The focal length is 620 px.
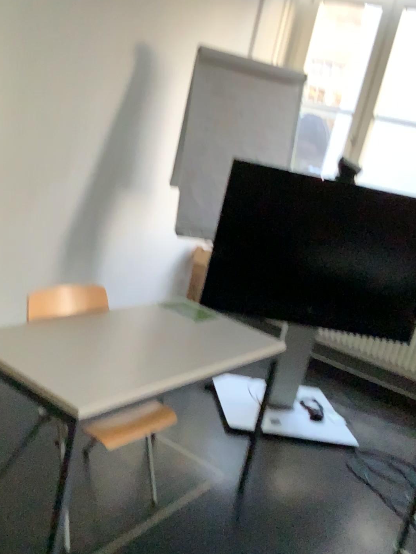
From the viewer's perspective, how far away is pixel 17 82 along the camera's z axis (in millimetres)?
2910

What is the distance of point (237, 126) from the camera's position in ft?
12.3

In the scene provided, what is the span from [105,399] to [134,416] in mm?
728

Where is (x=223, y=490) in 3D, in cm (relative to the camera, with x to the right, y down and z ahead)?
(7, 94, 273)

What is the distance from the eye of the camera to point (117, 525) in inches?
91.9

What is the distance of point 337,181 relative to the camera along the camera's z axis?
11.4 ft

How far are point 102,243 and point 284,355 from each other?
4.26 ft

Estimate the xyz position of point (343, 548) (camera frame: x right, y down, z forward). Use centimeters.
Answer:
(55, 111, 253)

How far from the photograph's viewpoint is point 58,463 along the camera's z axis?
2060 millimetres

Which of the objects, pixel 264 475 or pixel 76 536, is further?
pixel 264 475

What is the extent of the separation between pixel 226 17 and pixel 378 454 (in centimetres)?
289

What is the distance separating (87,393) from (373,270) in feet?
7.34

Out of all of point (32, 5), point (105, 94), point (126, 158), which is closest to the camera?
point (32, 5)

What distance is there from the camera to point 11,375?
5.96 ft

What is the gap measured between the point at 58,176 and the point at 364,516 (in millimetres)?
2276

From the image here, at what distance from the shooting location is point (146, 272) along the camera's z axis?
4.26m

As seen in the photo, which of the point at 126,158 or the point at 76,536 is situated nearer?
the point at 76,536

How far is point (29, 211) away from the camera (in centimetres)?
325

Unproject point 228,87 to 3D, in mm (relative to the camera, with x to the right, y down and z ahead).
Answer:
(123, -1112, 3707)

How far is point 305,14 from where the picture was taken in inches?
188

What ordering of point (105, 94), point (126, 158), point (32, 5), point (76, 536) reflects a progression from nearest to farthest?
point (76, 536)
point (32, 5)
point (105, 94)
point (126, 158)

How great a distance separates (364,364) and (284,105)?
1.89 metres

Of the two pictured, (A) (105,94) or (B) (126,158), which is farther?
(B) (126,158)
